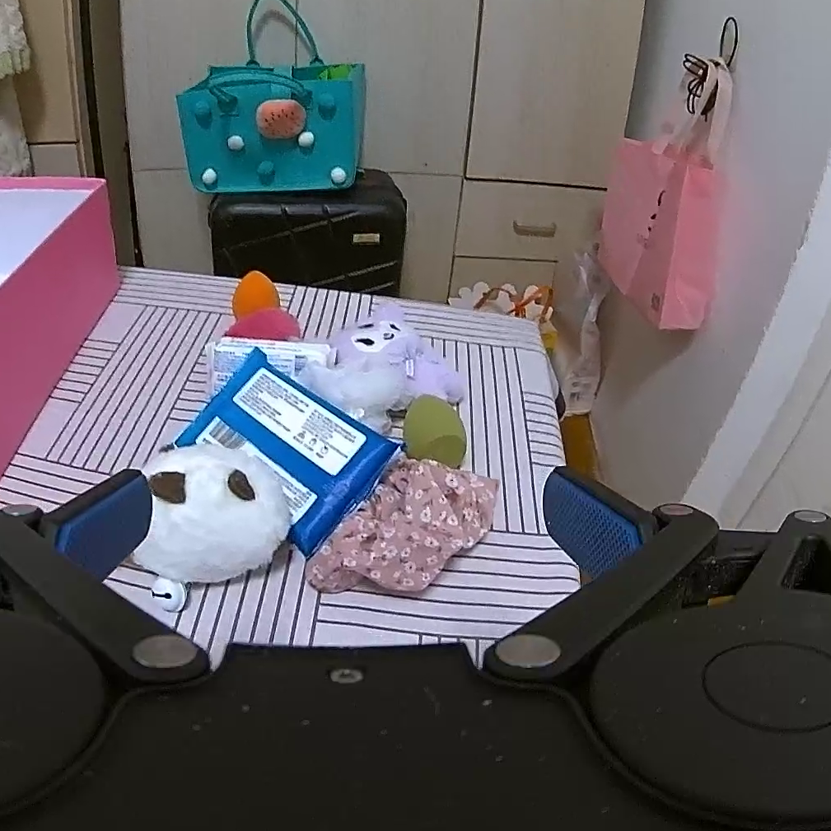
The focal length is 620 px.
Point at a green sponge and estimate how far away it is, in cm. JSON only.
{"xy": [431, 431], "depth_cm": 38.4}
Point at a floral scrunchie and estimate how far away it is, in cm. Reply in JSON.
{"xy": [407, 535], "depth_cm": 29.4}
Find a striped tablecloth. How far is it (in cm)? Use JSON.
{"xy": [436, 613], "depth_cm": 30.8}
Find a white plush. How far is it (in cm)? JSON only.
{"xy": [213, 520], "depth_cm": 28.4}
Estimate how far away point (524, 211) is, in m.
1.291
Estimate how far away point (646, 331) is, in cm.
107.4
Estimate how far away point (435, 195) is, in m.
1.272
